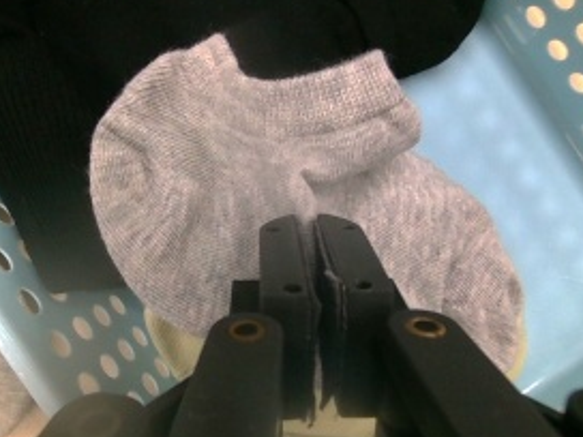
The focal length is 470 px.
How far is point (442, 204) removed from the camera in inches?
6.24

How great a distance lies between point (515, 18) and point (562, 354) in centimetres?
14.2

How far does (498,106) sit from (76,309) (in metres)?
0.182

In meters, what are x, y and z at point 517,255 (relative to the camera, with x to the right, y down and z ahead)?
(0.096, 0.016, 0.204)

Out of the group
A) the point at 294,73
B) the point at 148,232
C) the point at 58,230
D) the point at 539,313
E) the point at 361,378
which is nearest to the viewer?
the point at 361,378

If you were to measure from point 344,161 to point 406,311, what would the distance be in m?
0.073

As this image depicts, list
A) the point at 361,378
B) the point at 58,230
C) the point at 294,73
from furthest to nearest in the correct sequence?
the point at 294,73 > the point at 58,230 > the point at 361,378

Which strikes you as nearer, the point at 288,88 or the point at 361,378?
the point at 361,378

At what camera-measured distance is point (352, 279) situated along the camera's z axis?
8.2 centimetres

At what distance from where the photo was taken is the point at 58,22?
0.184 m

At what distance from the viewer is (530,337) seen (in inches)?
8.13

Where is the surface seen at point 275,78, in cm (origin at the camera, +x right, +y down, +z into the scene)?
(-0.7, -5.4, 18.1)

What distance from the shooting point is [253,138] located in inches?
5.63

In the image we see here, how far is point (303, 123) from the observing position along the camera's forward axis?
143mm

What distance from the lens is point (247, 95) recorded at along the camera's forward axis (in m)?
0.143

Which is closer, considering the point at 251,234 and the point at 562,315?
the point at 251,234

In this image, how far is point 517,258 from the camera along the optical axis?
0.204 m

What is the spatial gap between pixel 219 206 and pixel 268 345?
0.244ft

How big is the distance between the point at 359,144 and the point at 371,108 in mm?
11

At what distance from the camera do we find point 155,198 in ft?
0.426

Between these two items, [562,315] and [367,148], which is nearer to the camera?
[367,148]

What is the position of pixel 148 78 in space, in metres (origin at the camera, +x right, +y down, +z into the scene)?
(-0.039, -0.039, 0.126)
